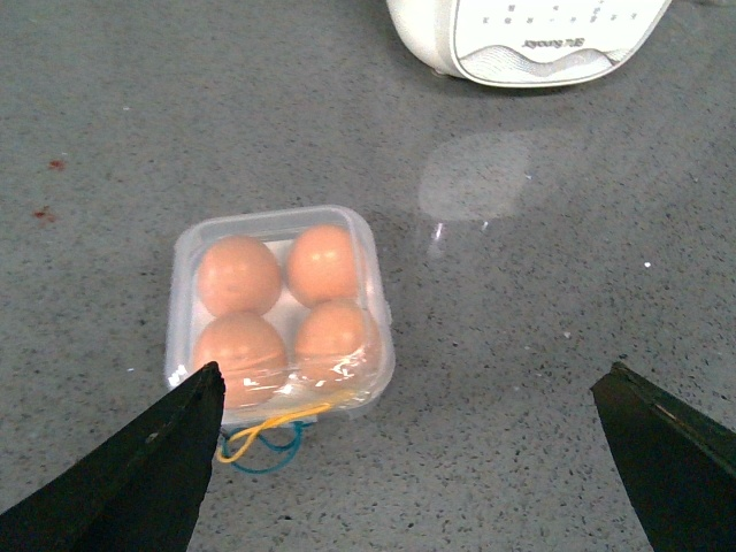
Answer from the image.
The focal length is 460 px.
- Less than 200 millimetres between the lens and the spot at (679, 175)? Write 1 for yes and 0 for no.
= 0
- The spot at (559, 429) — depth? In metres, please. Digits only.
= 0.242
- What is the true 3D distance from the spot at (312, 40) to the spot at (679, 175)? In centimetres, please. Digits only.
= 33.0
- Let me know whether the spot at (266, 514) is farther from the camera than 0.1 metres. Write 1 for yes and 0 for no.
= 1
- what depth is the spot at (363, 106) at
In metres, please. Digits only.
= 0.374
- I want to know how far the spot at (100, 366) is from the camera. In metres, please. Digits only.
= 0.251
